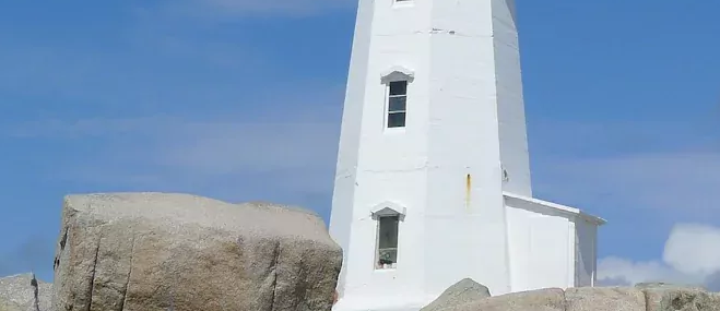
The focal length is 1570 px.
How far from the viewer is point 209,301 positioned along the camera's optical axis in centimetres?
1433

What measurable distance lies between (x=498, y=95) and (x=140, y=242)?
16927mm

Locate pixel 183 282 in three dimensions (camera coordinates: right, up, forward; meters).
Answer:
(-1.59, -1.14, 14.30)

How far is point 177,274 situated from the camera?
14293 mm

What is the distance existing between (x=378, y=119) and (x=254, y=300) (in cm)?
1629

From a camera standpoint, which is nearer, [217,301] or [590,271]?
[217,301]

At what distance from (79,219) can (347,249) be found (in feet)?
52.9

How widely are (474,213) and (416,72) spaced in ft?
9.65

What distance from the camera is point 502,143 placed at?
99.5 ft

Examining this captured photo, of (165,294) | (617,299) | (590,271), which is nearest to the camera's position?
(165,294)

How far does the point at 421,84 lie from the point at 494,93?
1.46 meters

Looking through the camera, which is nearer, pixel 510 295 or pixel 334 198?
pixel 510 295

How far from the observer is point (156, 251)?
46.9ft

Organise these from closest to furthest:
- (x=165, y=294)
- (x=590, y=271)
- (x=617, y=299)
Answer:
(x=165, y=294), (x=617, y=299), (x=590, y=271)

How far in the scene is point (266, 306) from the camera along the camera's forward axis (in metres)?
14.5

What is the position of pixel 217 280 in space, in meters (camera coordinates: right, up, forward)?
(-1.28, -1.13, 14.34)

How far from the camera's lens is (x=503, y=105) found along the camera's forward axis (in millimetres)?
30546

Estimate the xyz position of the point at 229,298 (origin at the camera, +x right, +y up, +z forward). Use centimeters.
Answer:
(-117, -130, 1436)

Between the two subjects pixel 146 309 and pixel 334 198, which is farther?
pixel 334 198

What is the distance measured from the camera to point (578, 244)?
30136mm

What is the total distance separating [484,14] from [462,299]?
8.85 m

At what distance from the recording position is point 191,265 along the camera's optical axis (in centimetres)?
1431

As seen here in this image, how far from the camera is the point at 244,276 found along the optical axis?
567 inches
